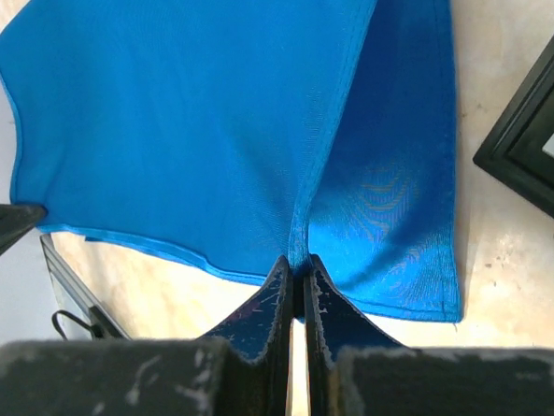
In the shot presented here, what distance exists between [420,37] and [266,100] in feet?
0.293

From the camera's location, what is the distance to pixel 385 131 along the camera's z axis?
0.166 m

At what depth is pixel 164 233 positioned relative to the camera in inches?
13.37

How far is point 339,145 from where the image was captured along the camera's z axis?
18.3cm

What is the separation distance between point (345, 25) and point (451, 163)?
0.071 meters

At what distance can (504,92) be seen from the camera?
13.3 cm

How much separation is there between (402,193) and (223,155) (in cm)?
12.2

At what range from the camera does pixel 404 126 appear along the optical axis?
16.0 centimetres

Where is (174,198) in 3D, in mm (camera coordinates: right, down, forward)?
(-77, -7, 315)

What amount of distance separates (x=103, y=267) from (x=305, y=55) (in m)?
0.464

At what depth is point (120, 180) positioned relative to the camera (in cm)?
36.9

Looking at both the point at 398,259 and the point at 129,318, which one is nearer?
the point at 398,259

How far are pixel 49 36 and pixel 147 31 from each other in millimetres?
169

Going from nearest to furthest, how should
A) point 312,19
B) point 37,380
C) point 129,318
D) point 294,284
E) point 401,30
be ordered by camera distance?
point 37,380
point 294,284
point 401,30
point 312,19
point 129,318

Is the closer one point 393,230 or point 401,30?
point 401,30

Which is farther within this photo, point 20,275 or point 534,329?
point 20,275

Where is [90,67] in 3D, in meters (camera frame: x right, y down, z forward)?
(-0.156, -0.118, 0.352)

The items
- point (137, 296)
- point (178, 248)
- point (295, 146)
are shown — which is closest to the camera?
point (295, 146)

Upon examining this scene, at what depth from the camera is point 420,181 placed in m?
0.163

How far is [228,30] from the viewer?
0.709ft

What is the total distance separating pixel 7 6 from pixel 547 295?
23.58 inches

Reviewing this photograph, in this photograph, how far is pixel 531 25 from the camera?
0.396 ft

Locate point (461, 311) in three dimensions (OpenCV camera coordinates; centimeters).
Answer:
(8.2, 4.6, 17.2)
